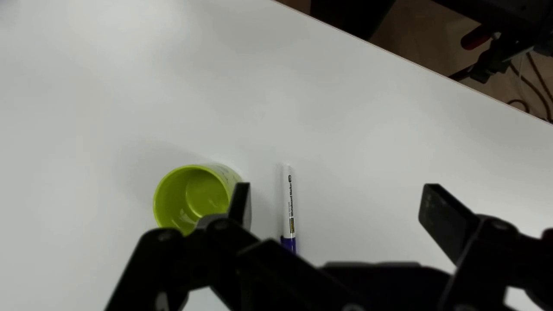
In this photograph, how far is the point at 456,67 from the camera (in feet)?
3.999

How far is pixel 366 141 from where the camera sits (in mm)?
418

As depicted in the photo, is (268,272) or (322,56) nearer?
(268,272)

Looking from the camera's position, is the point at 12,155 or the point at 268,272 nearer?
the point at 268,272

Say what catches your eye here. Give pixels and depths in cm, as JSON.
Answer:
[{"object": "mug", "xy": [190, 195], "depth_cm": 42.0}, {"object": "pen", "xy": [289, 203], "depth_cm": 41.2}]

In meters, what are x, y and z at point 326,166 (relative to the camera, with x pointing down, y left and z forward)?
(0.012, -0.064, 0.421)

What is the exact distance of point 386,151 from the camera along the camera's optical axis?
41.7 cm

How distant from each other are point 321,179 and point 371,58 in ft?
0.563

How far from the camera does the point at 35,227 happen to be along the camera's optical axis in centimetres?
44.7

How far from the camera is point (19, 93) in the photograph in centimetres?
44.5

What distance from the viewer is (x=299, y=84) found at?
1.383 ft

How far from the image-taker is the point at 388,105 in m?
0.416

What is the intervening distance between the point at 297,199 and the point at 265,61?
190mm

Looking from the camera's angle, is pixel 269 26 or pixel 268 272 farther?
pixel 269 26

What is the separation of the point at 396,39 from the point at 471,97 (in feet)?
3.029

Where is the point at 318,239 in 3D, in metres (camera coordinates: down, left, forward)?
(0.111, -0.053, 0.424)

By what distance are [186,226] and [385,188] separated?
26.0cm

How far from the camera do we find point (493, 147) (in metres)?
0.410
